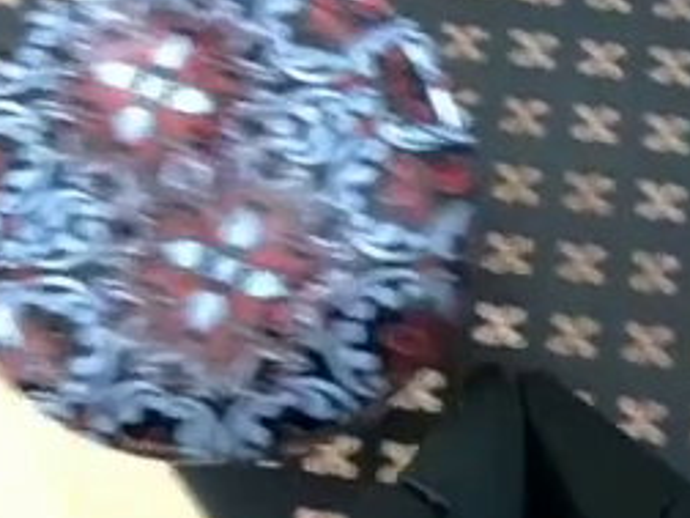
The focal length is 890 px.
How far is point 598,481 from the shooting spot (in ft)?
0.24

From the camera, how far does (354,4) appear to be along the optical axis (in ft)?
0.34

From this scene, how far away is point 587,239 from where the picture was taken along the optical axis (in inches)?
5.29

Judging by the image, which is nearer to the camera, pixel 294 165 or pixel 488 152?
pixel 294 165

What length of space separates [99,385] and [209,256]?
0.02 meters

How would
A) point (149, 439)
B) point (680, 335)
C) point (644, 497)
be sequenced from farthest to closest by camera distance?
point (680, 335) → point (149, 439) → point (644, 497)

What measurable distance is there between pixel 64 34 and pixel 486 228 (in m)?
0.07

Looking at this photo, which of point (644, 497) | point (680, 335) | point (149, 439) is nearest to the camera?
point (644, 497)

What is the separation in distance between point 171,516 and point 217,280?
193 millimetres

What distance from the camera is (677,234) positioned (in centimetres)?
13.3

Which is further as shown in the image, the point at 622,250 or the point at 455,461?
the point at 622,250

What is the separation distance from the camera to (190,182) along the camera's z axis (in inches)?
3.91

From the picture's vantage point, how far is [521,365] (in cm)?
13.2

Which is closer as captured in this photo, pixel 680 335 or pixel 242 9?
pixel 242 9

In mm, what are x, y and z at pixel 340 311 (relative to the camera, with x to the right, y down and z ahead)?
(0, 6, 95)

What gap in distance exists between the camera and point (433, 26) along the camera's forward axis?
14.4 cm

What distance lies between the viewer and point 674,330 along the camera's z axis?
13.0 cm

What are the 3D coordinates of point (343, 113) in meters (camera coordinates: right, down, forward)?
(0.000, -0.016, 0.098)

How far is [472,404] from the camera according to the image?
9.1cm

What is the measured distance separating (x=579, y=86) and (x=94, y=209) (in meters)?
0.08

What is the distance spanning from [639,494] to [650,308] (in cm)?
6.5

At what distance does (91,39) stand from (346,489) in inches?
2.82

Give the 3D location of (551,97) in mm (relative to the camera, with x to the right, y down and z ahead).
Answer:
(33, -26, 139)
